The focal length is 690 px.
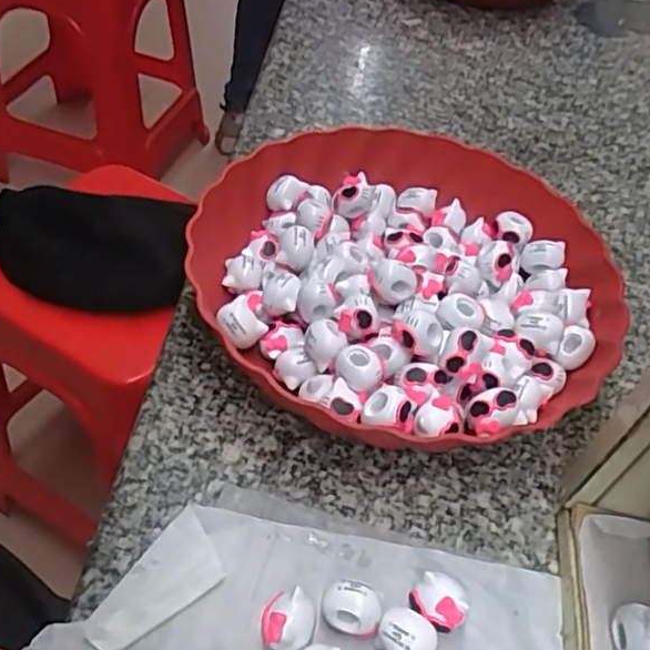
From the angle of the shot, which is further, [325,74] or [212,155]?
[212,155]

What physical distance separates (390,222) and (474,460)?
6.99 inches

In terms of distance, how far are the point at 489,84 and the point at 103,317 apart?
0.460 m

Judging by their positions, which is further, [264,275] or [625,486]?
[264,275]

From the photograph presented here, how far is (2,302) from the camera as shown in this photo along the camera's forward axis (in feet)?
2.462

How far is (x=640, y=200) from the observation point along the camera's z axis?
1.794 feet

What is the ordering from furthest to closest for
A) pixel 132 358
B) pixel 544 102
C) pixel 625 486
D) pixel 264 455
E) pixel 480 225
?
pixel 132 358 > pixel 544 102 > pixel 480 225 > pixel 264 455 > pixel 625 486

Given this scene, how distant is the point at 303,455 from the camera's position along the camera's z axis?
0.355 metres

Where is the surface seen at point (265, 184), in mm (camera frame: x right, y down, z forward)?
(-40, -91, 456)

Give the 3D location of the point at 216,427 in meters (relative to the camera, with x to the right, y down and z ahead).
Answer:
(-0.058, 0.055, 0.361)

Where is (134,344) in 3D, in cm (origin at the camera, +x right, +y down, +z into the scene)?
(-20.4, 2.2, 72.6)

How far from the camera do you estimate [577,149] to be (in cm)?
59.0

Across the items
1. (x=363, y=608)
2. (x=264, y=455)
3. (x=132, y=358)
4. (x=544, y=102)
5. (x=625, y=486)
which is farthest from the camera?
(x=132, y=358)

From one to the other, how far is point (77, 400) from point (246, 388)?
0.434m

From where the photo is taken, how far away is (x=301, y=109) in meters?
0.591

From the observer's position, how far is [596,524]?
1.043 ft

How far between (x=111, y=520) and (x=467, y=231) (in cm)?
29.2

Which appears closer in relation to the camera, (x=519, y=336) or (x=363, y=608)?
(x=363, y=608)

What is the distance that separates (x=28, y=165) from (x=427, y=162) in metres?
1.474

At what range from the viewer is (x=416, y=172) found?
1.574 feet

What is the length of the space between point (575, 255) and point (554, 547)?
0.605ft

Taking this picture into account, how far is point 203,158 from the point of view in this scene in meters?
2.050

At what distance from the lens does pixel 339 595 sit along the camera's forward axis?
285 millimetres
